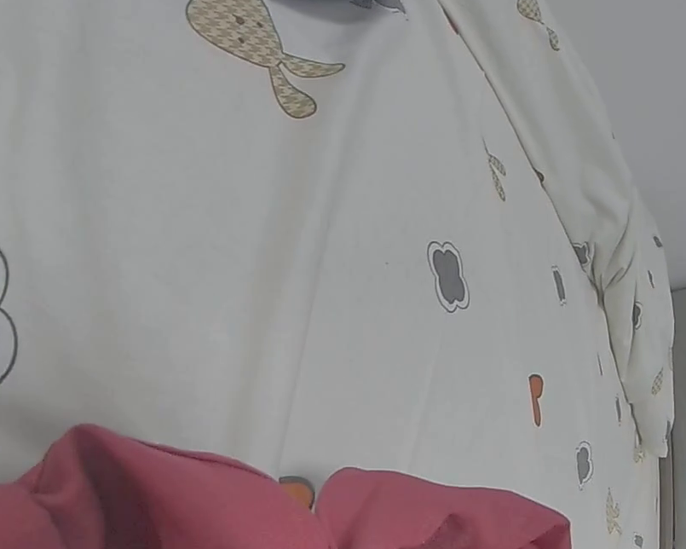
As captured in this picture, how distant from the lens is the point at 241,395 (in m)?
0.13

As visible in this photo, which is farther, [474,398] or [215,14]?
[474,398]

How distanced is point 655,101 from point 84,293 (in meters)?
1.14

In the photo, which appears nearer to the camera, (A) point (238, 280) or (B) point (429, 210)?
(A) point (238, 280)

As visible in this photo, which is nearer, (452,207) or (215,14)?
(215,14)

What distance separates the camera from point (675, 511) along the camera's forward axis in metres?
0.83

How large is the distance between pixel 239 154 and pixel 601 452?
0.51 m

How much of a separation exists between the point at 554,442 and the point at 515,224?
0.20 meters

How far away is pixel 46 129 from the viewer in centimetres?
11.3

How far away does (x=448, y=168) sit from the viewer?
308 mm

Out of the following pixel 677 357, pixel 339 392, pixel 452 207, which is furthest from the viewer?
pixel 677 357

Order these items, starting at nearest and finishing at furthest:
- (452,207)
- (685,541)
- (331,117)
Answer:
1. (331,117)
2. (452,207)
3. (685,541)

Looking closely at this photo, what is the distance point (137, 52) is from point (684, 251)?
1.47m

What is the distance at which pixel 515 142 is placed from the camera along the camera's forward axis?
496 mm

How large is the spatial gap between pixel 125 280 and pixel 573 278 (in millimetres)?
536

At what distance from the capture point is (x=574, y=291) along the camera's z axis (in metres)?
0.51

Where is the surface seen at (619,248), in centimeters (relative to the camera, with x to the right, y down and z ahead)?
(38.4, -5.1, 57.0)

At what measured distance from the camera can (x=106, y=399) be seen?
0.10 meters

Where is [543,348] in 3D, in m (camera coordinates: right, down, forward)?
(0.177, 0.060, 0.368)

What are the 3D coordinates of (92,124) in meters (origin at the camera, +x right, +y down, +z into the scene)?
(-0.075, -0.049, 0.125)

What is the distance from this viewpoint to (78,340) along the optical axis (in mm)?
102

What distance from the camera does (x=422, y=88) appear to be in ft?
1.02

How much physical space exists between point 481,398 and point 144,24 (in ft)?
0.83
